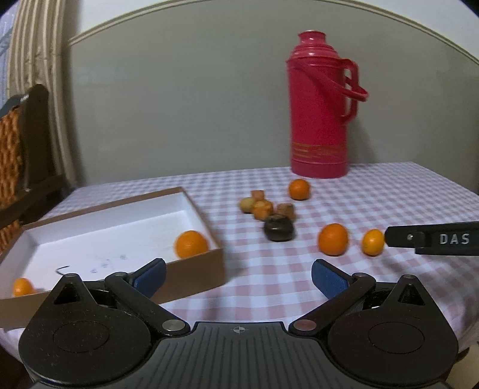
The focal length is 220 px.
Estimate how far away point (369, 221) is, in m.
0.306
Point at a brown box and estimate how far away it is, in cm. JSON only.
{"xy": [95, 242], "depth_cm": 30.2}
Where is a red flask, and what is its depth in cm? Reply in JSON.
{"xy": [318, 80], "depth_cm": 40.6}
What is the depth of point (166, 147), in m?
0.624
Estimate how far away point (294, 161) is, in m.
0.542
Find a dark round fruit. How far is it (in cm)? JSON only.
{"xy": [278, 227], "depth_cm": 27.7}
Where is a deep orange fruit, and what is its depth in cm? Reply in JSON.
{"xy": [333, 239], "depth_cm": 23.5}
